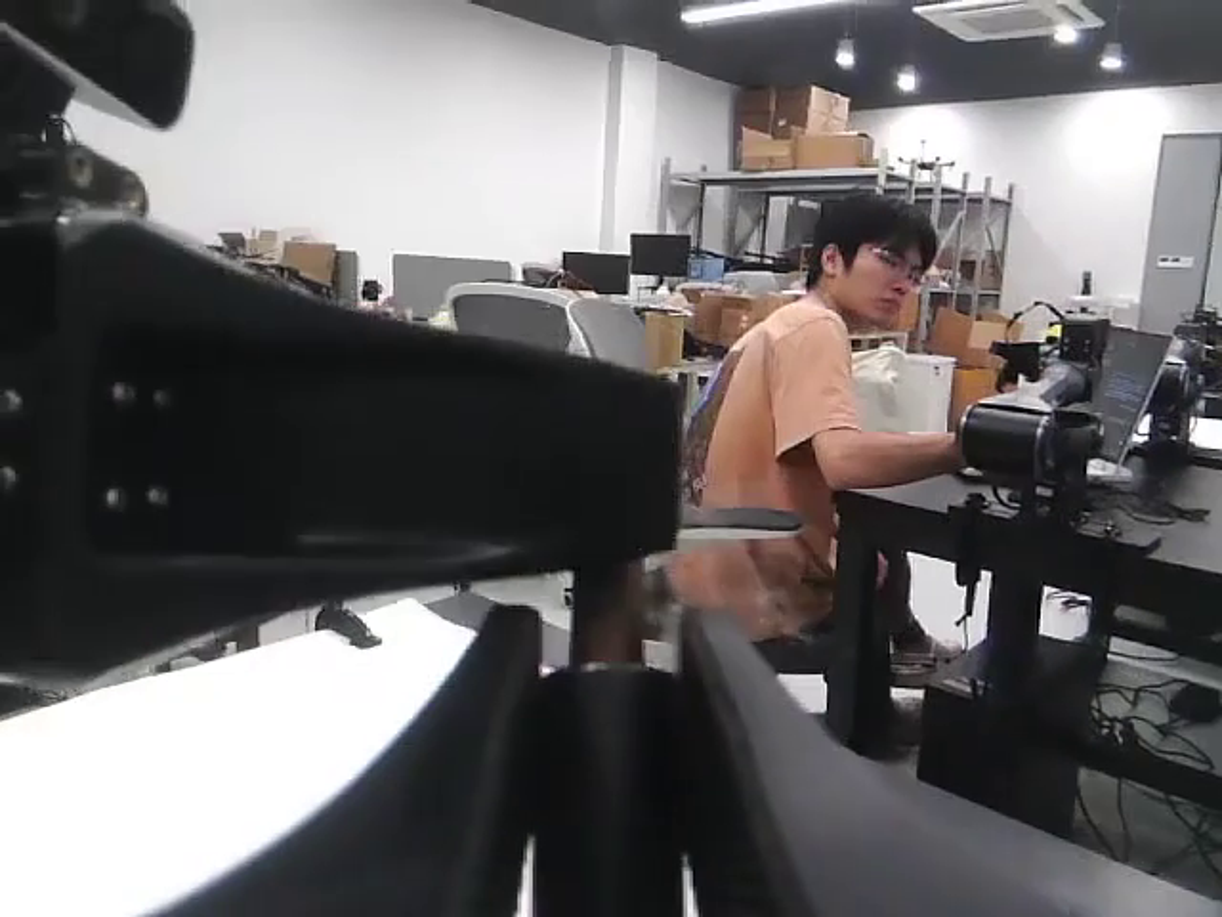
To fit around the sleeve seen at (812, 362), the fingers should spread 0.13 metres.
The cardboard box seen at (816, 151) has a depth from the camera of 5.33 metres.
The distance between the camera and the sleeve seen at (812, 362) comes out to 1.49 metres.
